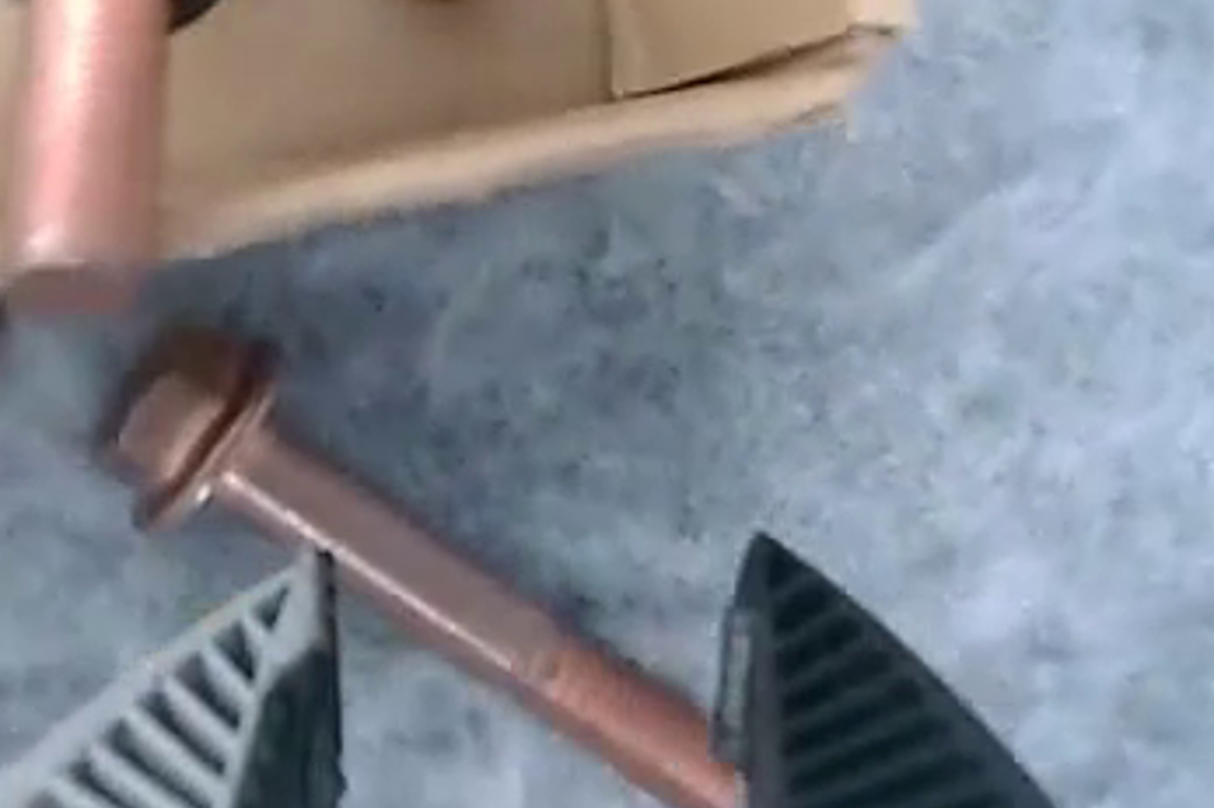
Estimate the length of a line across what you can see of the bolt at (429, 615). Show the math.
Actual size ≈ 6.5 cm
Edges: (138, 378), (643, 789)
Apparent size = sqrt((643 - 138)^2 + (789 - 378)^2) = 651 px
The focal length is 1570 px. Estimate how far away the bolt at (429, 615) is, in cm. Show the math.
Distance from the camera = focal length * actual size / apparent size = 1570 * 6.5 / 651 = 15.7 cm
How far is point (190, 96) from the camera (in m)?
0.14
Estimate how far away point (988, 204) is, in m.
0.17
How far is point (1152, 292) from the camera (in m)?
0.18
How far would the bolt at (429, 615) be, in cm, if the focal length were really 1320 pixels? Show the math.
Distance from the camera = focal length * actual size / apparent size = 1320 * 6.5 / 651 = 13.2 cm
